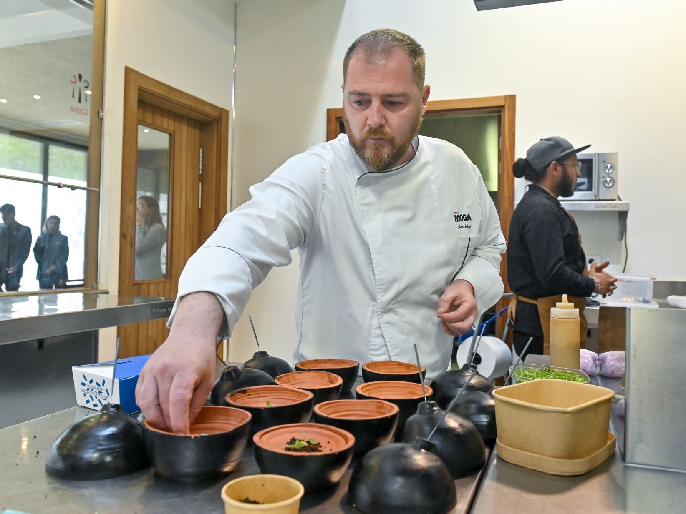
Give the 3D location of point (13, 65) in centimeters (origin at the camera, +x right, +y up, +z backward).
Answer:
(-153, 89, -259)

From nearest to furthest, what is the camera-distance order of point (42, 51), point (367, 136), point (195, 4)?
point (367, 136) < point (42, 51) < point (195, 4)

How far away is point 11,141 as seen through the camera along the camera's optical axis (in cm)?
258

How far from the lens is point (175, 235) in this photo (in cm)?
391

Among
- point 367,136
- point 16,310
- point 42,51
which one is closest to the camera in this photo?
point 367,136

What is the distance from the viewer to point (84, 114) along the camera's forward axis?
2.96 metres

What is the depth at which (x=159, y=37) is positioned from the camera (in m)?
3.46

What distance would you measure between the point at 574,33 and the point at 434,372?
2.93m

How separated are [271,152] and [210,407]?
3584mm

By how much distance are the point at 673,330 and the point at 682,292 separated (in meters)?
2.95

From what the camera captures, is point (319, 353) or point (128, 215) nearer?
point (319, 353)

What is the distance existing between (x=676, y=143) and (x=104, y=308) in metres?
3.27

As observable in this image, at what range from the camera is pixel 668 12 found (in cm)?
339

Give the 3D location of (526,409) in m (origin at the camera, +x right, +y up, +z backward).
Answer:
(0.26, -0.22, -0.80)

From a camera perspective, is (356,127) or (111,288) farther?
(111,288)

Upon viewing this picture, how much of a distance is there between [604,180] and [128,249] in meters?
2.81

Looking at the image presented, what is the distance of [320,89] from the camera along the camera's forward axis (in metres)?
4.12

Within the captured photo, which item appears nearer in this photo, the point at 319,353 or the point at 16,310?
the point at 319,353

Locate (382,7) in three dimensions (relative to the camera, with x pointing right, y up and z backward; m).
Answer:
(0.27, 1.76, -3.97)

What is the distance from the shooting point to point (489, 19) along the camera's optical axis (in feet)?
12.1

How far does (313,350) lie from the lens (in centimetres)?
152

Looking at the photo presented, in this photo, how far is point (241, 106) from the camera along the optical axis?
4.32 meters

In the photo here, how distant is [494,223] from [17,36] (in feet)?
7.72
